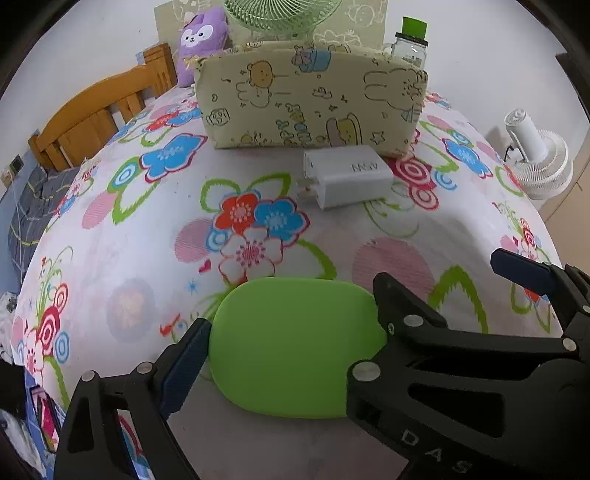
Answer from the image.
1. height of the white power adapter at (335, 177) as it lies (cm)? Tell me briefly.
Its top is 2.6 cm up.
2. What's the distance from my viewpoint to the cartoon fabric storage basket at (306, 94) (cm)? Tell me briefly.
14.5 cm, roughly.
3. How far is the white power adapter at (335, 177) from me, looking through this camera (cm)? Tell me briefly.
Looks like 14.1 cm.
